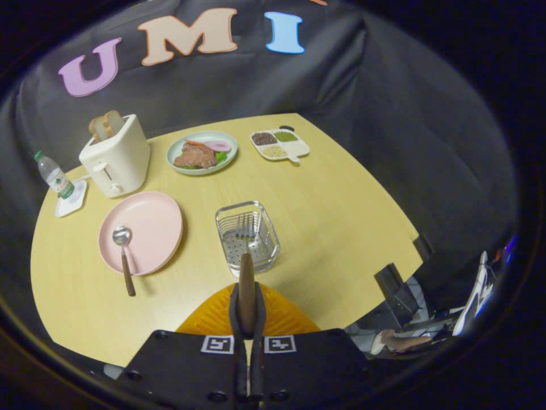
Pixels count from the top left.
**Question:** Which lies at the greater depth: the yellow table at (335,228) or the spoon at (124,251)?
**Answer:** yellow table

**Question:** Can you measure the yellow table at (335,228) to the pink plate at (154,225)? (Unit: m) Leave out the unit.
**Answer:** 0.393

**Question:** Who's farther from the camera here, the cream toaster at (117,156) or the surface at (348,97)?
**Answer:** surface at (348,97)

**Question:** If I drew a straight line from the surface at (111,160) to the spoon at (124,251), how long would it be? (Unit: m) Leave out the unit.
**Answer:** 0.225

